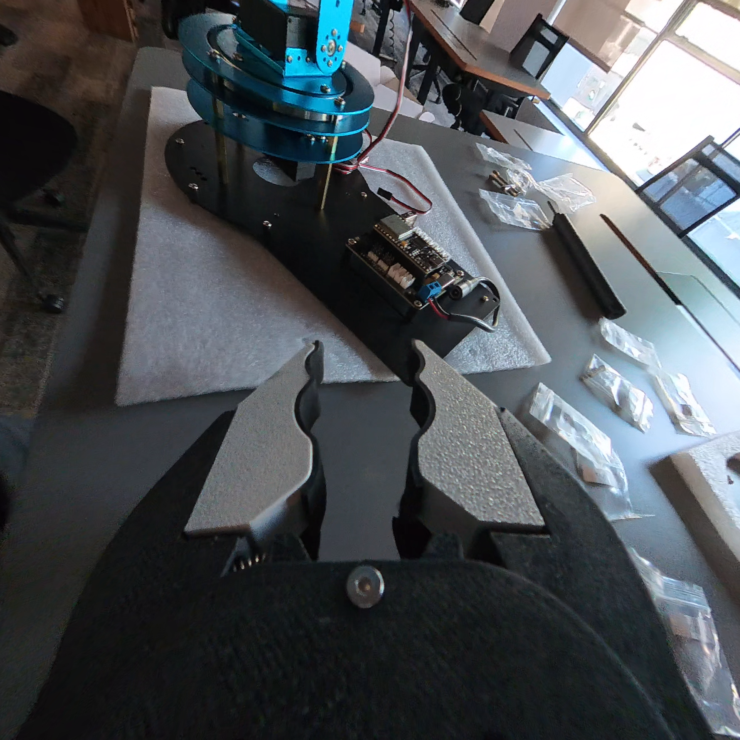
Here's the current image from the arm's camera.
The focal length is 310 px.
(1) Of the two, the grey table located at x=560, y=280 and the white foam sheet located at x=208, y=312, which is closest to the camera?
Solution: white foam sheet
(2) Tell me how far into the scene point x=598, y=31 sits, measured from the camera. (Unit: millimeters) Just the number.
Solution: 3201
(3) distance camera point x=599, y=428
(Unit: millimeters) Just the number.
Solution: 234
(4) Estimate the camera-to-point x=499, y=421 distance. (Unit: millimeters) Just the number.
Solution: 89
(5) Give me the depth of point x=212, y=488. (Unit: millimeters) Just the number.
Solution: 70
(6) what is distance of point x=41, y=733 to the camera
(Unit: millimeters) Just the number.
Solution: 40
